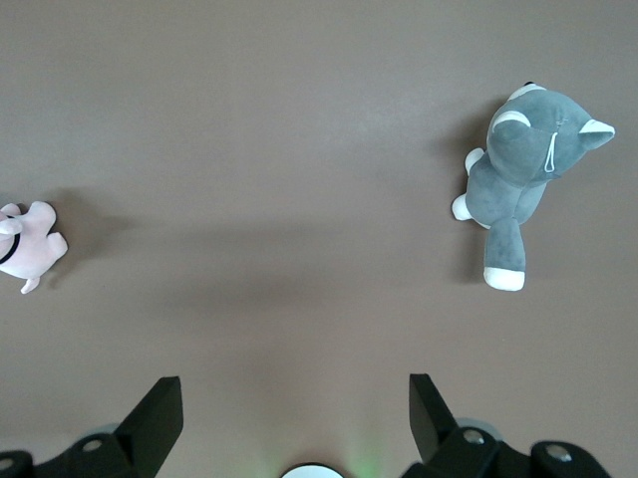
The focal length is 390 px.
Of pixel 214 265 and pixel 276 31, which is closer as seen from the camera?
pixel 276 31

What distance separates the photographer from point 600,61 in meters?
0.561

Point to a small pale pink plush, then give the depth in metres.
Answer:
(30,244), 0.579 metres

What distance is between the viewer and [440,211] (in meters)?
0.613

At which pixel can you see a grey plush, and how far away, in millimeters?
(523, 174), 477 millimeters

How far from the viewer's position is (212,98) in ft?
1.929

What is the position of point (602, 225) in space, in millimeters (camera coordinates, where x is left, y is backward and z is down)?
(-448, -608, -24)

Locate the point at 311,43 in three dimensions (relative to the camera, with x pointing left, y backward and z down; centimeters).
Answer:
(1.5, -56.8, -29.3)

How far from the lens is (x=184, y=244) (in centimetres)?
63.6

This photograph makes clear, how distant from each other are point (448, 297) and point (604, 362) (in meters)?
0.299

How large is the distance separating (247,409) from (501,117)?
62.0 centimetres

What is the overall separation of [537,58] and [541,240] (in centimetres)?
27.6

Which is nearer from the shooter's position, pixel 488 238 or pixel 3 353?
pixel 488 238

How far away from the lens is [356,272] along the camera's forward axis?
25.09 inches

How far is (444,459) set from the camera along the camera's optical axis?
95 millimetres

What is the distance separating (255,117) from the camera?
1.940ft

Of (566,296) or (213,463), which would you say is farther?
(213,463)

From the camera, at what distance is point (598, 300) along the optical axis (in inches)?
24.94

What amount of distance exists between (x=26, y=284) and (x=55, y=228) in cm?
9.9
